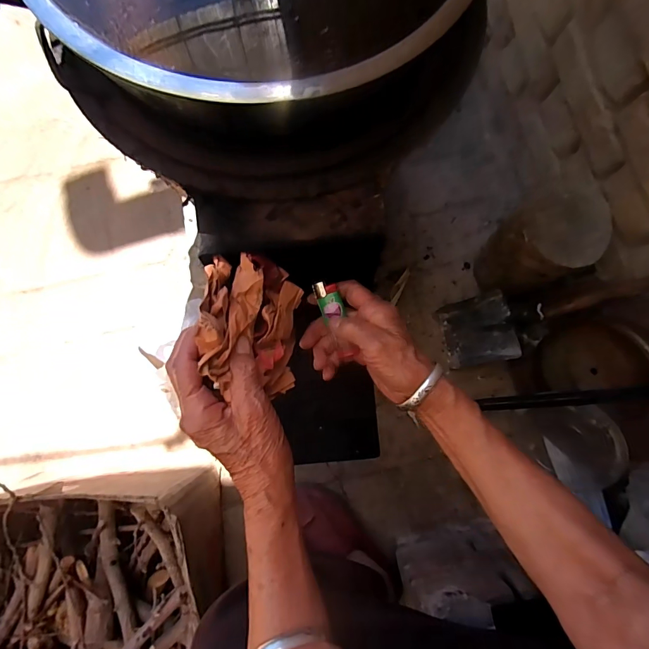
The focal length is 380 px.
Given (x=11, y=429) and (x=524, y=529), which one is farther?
(x=11, y=429)

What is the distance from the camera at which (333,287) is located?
365mm

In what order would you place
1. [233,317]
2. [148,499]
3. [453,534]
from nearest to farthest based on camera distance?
[233,317] → [148,499] → [453,534]

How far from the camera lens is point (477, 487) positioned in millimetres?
324

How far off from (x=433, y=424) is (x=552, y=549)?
0.399ft

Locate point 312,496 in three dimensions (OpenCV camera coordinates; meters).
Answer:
(-0.021, 0.297, 0.662)

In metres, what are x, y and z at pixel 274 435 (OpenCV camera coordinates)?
(-0.037, 0.083, 0.286)

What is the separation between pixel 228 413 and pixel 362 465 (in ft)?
1.596

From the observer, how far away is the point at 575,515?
0.289 m

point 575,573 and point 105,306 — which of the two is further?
point 105,306

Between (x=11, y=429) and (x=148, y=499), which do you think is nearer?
(x=148, y=499)

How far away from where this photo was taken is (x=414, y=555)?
0.601 m

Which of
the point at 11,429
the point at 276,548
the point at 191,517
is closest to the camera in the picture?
the point at 276,548

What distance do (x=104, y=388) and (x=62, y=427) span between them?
0.109 meters

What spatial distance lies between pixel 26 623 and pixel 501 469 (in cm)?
68.4

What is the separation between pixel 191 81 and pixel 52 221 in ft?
2.312

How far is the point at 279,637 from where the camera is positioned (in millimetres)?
238

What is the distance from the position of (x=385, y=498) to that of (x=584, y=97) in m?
0.726

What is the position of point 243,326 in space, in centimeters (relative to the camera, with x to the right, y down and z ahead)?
(-6.4, 0.2, 30.3)

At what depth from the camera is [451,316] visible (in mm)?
732

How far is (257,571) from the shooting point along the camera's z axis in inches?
10.11

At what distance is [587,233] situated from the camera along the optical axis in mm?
550

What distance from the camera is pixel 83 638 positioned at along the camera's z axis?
51.7 centimetres
